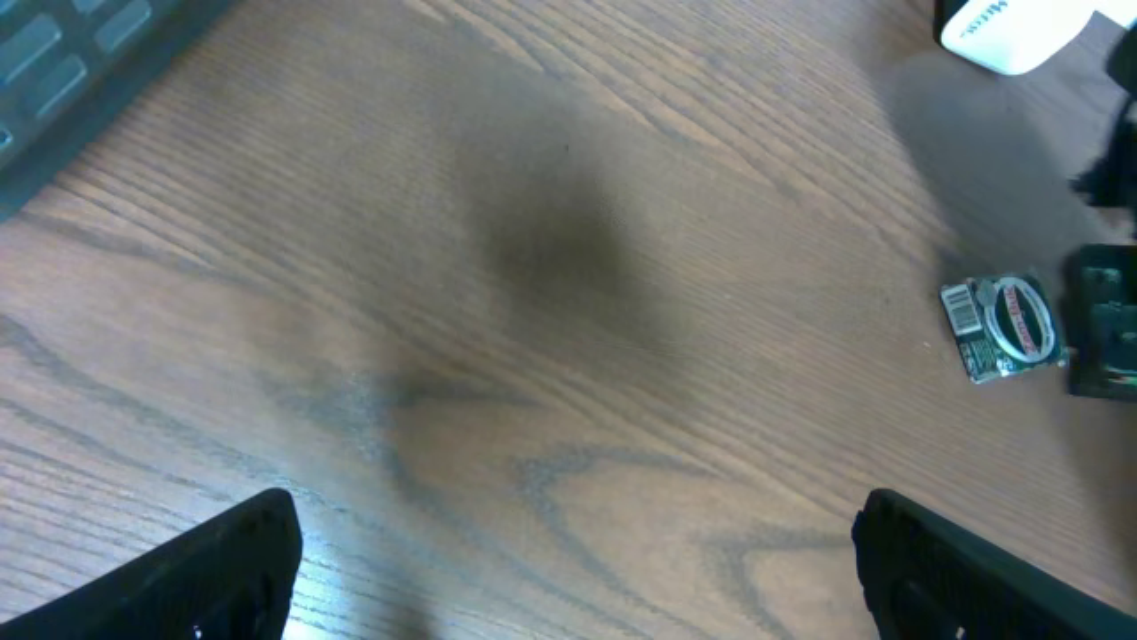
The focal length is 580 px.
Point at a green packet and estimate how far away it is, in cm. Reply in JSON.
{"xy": [1001, 317], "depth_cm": 36.6}
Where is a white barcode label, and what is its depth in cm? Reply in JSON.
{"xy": [956, 296], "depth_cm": 37.5}
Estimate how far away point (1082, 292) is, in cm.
25.9
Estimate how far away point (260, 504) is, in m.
0.087
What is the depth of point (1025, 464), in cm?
36.5
